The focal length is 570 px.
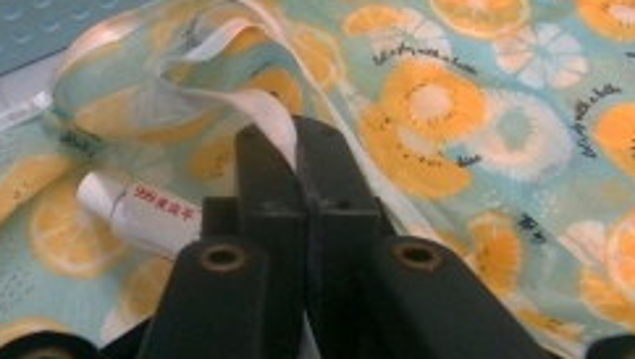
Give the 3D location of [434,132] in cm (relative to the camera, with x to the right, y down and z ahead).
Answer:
(5.0, -2.1, 26.1)

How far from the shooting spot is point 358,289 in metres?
0.079

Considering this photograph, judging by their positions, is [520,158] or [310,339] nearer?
[310,339]

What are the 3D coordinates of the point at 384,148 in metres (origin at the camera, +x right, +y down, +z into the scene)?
(0.028, -0.014, 0.256)

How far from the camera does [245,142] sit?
0.364ft

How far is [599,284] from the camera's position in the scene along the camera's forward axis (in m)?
0.232

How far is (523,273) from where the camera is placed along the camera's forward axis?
231mm

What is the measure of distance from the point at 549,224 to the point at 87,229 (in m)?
0.184

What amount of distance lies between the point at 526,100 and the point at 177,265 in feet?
0.768

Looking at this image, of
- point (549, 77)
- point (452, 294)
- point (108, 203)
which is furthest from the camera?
point (549, 77)

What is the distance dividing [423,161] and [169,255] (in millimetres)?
120

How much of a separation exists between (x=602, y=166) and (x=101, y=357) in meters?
0.245

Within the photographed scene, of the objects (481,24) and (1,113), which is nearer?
(1,113)

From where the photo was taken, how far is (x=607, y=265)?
23.6cm

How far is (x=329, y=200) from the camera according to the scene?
0.272 feet

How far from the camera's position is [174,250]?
18.1cm

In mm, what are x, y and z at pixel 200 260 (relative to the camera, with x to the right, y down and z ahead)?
(-15, 10, 71)

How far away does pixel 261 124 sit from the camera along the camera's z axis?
0.385 feet

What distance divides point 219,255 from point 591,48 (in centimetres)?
27.0

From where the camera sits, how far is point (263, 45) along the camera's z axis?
16.6 centimetres

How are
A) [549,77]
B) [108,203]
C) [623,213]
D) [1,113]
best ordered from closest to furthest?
[108,203], [1,113], [623,213], [549,77]
